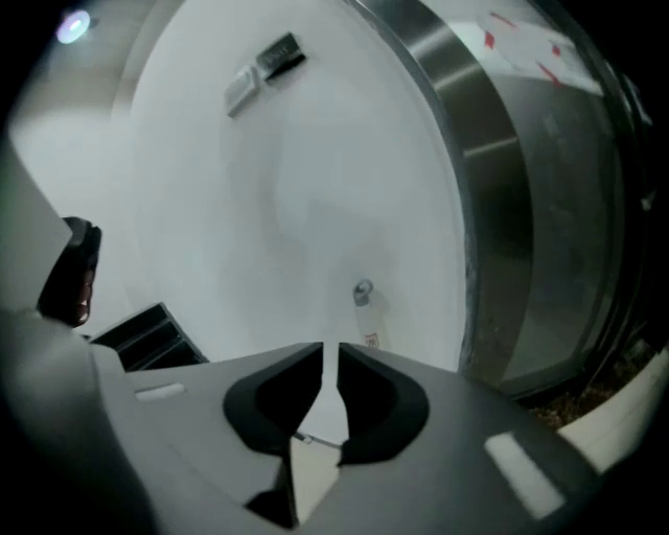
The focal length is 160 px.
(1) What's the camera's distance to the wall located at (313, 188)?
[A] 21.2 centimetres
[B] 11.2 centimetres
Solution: [A]
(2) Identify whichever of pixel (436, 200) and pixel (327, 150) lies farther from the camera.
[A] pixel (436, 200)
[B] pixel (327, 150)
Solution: [B]
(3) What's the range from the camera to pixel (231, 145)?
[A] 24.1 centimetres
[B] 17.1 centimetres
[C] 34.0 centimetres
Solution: [A]
